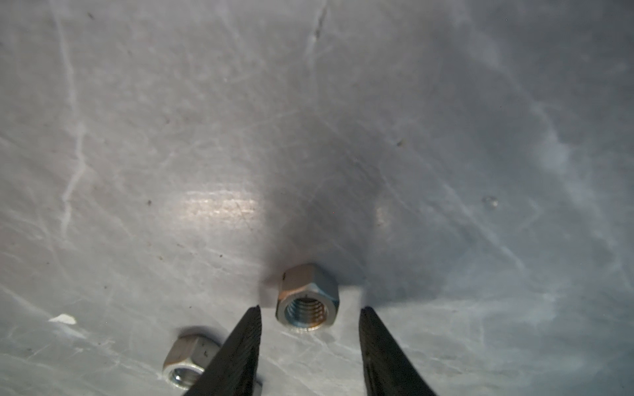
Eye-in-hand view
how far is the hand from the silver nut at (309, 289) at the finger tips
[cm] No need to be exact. 2 centimeters.
